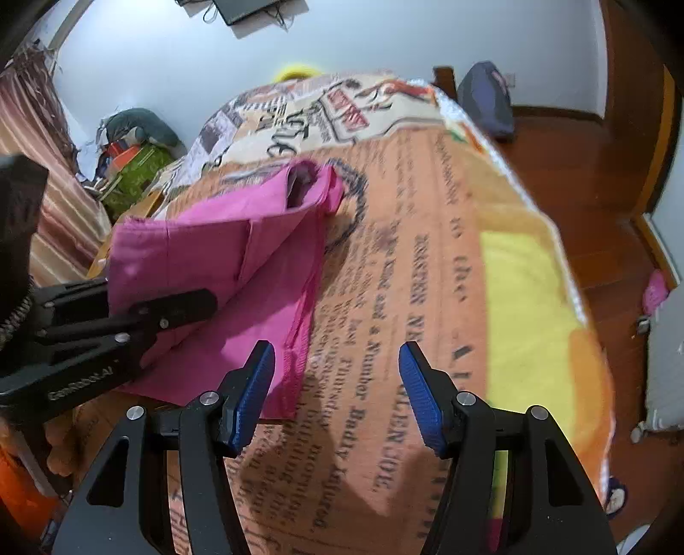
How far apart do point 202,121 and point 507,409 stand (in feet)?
6.192

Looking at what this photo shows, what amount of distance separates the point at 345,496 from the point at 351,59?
5.226ft

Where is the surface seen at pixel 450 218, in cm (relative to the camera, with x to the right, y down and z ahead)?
(9.7, -5.4, 20.2)

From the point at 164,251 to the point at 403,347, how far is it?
0.401 feet

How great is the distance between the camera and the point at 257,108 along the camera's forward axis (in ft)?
1.879

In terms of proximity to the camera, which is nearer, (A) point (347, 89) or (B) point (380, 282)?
(B) point (380, 282)

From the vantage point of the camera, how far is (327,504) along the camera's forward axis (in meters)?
0.093

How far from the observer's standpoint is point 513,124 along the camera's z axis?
3.032 feet

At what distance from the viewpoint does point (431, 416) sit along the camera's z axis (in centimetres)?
7.1

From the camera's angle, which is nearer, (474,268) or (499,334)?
(499,334)

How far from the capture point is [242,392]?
0.255ft

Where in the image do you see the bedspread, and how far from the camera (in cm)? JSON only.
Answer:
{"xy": [406, 264], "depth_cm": 18.4}

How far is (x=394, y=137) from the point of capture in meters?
0.289

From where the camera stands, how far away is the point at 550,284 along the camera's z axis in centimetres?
16.2

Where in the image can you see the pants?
(222,251)

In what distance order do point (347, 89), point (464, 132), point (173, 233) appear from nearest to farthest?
point (173, 233)
point (464, 132)
point (347, 89)

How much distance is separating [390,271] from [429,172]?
0.137m

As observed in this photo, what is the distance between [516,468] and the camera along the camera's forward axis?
50mm

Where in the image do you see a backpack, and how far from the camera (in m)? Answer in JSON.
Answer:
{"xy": [487, 102], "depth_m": 0.908}

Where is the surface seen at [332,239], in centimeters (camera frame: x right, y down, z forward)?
(-0.1, -3.9, 23.6)
